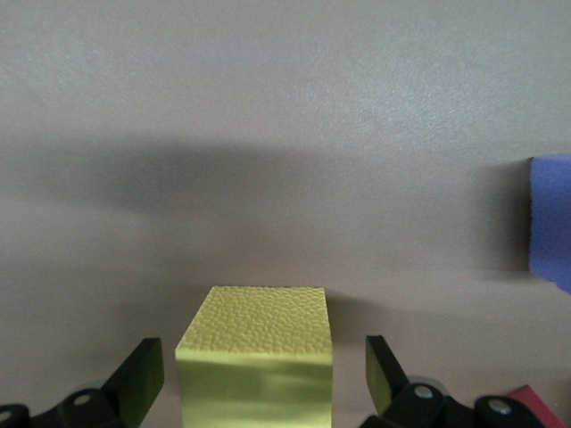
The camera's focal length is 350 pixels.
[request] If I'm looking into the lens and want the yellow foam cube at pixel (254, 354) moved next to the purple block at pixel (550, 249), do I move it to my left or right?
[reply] Left
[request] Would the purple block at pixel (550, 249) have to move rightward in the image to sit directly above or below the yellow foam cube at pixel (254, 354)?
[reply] No
